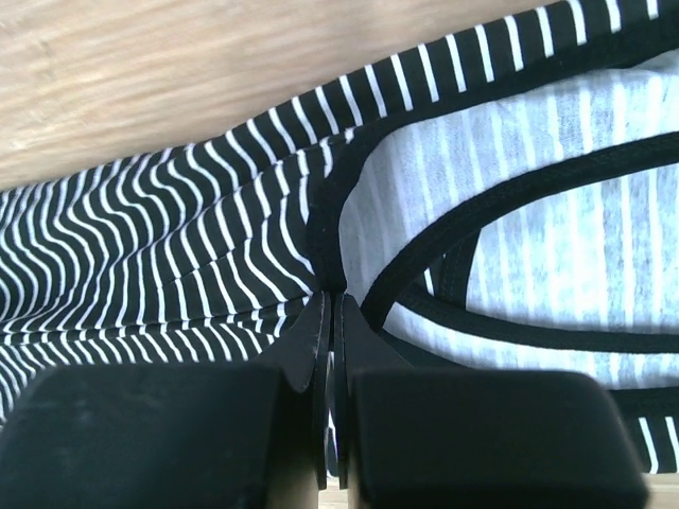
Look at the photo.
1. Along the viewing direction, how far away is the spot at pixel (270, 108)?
The depth is 18.1 centimeters.
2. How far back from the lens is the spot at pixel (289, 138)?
The spot at pixel (289, 138) sits about 18.5 centimeters away.
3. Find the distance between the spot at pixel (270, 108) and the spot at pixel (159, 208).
7.9 centimeters or so.
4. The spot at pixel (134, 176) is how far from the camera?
Around 20.4 centimeters.
